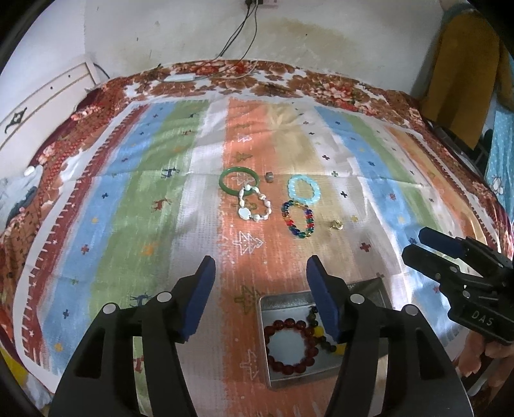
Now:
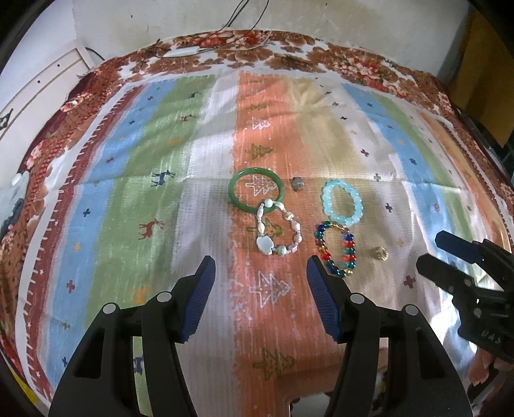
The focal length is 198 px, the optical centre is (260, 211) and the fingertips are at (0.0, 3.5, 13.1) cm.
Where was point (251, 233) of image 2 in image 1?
[235, 207]
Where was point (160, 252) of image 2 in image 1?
[167, 220]
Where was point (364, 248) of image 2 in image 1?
[321, 220]
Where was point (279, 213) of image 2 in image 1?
[255, 196]
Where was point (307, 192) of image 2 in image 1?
[277, 183]
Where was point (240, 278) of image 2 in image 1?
[226, 234]
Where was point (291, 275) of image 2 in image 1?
[263, 235]
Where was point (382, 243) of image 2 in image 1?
[337, 218]
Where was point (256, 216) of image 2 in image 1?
[239, 196]
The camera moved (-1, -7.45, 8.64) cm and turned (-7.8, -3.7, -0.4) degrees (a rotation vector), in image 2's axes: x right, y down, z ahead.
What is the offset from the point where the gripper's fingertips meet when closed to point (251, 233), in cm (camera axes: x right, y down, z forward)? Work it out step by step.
Match in image 1: (235, 207)
Lens distortion: small
Corrected for the turn = (235, 207) rotated by (7.8, 3.7, 0.4) degrees = (248, 180)
Shift in y = 180 - 233 = -53 px
Pixels from centre = 180 - 211 = -31 px
Depth = (focal length * move down - pixels from centre * move ahead) / shift = (198 * (-7.45) - (-31) * 8.64) / (-53) = (-1475.1 - (-267.84)) / (-53) = -1207.26 / (-53) = 22.8 cm
Right of the camera = (x - centre x) * depth / focal length = (251 - 260) * 22.8 / 198 = -1.0 cm
Down from the camera = (y - centre y) * depth / focal length = (233 - 211) * 22.8 / 198 = 2.5 cm
From the fingertips = (right, down, depth) - fingertips = (-1.0, 2.5, 22.8) - (0.0, 3.5, 13.1) = (-1.0, -1.0, 9.7) cm
If I closed now, would that point be between the fingertips? no
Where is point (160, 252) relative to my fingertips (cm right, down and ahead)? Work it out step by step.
Match in image 1: (167, 220)
Lens distortion: too large to triangulate
Depth by eye ≈ 20.2 cm
Right of the camera ≈ -11.5 cm
Down from the camera ≈ 4.7 cm
From the fingertips = (right, down, depth) - fingertips = (-11.5, 4.7, 20.2) - (0.0, 3.5, 13.1) = (-11.5, 1.2, 7.1) cm
If I closed now, would that point be between the fingertips? no
